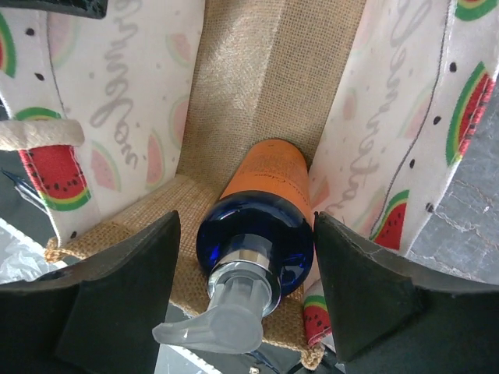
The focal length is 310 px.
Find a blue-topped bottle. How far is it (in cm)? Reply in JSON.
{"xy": [255, 239], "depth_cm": 12.4}
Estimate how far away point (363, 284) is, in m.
0.09
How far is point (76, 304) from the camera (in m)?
0.06
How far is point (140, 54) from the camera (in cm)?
18.4
